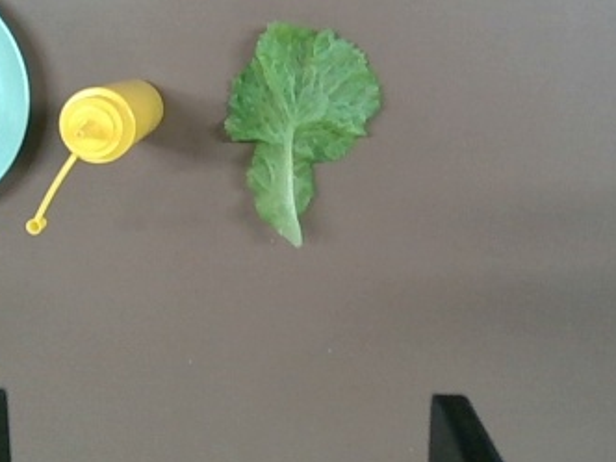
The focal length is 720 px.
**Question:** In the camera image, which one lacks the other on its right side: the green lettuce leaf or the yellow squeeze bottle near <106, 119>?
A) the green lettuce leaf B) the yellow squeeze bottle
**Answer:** A

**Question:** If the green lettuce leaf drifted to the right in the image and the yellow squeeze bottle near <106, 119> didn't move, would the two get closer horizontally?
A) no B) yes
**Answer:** A

